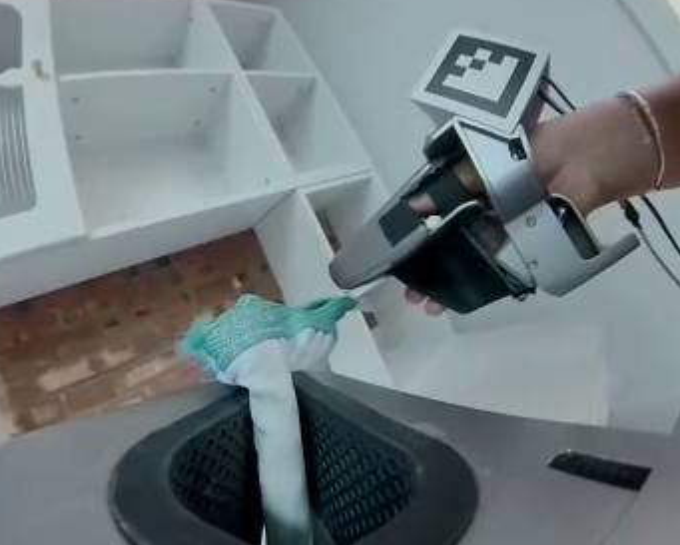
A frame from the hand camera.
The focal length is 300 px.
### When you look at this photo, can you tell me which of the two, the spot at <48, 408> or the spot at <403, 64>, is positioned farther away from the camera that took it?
spot at <403, 64>

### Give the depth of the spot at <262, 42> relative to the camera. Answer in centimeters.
83.8

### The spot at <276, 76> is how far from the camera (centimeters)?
66.7

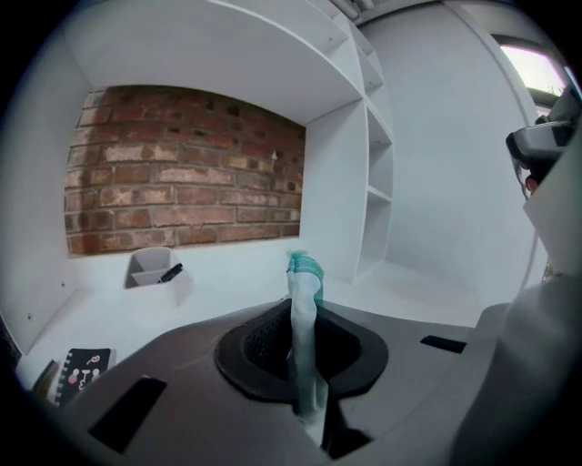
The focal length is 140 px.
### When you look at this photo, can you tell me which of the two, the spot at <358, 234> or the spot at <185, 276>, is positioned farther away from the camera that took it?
spot at <358, 234>

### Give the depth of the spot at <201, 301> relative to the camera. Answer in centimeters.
21.5

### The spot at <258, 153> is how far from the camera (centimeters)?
43.1

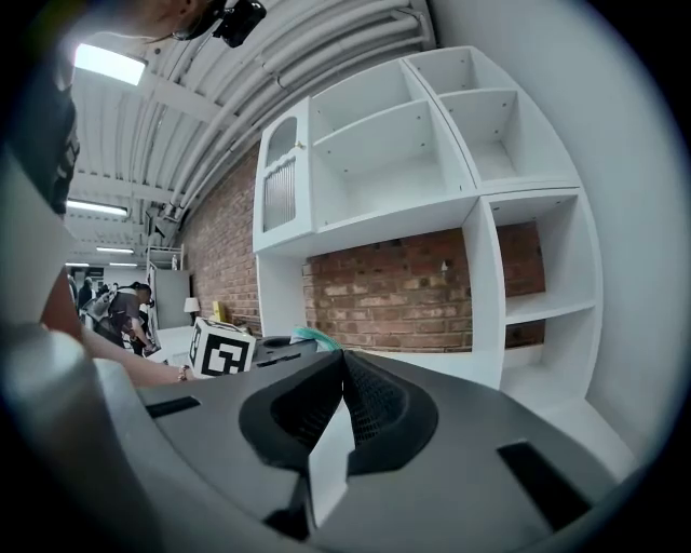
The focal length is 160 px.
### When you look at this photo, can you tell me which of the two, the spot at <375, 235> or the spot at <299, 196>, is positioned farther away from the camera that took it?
spot at <375, 235>

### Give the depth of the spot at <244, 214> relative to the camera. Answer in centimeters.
118.9

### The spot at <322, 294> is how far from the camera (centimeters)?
80.3

